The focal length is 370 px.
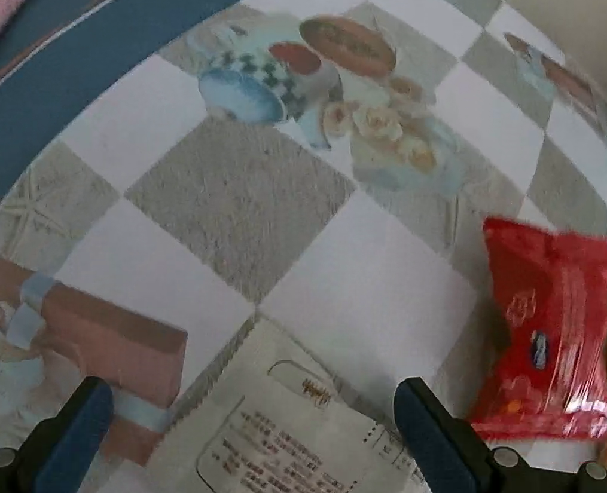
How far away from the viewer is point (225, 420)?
0.103 metres

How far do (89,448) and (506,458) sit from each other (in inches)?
4.38

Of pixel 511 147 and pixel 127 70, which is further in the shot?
pixel 511 147

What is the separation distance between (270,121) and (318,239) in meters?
0.055

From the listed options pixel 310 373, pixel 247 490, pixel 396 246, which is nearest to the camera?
pixel 247 490

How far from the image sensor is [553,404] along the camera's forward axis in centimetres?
10.0

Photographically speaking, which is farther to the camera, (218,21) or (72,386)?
(218,21)

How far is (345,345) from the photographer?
0.404 feet

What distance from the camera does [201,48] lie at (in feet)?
0.516

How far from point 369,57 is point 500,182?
3.51 inches

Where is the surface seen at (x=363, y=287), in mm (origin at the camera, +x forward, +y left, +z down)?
(131, -22, 15)

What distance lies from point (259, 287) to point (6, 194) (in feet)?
0.389

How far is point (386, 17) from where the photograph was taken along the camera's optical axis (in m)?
0.187

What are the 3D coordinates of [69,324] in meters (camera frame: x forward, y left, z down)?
(0.109, 0.083, 0.027)

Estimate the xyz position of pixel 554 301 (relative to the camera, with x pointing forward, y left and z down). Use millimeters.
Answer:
(101, -85, 16)

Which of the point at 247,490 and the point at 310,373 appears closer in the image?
the point at 247,490

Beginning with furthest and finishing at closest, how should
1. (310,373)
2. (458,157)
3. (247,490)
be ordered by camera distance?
(458,157) > (310,373) > (247,490)

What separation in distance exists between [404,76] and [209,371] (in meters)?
0.164

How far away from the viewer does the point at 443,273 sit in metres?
0.138

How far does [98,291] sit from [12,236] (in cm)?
5.0

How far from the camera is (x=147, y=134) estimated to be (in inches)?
5.41

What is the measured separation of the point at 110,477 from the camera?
0.094 meters

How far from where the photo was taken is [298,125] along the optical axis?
0.149m
